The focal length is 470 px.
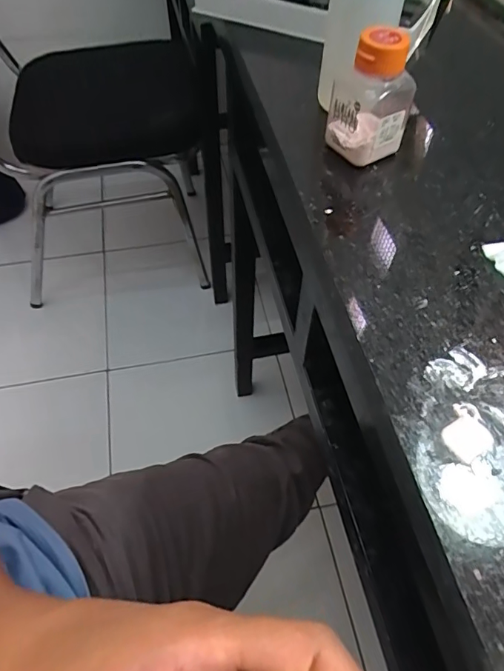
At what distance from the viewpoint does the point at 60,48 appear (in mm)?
1196

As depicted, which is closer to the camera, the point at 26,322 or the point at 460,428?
the point at 460,428

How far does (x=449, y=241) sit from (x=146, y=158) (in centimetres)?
77.5

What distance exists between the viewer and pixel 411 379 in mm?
223

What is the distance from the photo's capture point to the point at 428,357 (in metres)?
0.23

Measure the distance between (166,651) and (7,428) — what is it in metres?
1.08

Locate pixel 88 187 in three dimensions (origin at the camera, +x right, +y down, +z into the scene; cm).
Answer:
(-34.8, -31.6, 99.6)

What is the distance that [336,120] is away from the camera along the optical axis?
31.6cm

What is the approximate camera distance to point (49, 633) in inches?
5.85

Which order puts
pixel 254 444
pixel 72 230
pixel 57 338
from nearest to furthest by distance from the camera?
pixel 254 444
pixel 72 230
pixel 57 338

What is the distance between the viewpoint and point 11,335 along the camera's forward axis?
4.467 ft

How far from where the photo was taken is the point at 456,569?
17.6 cm

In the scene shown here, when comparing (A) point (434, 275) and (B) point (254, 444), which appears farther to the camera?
(B) point (254, 444)

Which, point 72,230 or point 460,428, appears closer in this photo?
point 460,428

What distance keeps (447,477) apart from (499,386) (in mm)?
56

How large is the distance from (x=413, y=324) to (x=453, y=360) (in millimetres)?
27

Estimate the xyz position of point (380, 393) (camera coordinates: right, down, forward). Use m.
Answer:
(0.060, 0.027, 0.218)

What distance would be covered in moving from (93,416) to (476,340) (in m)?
1.02

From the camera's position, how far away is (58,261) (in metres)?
1.32

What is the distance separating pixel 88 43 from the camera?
1145 mm

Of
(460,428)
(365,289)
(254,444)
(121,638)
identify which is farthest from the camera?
(254,444)

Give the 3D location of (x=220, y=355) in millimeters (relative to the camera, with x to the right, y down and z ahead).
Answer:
(-77, 50, 1140)
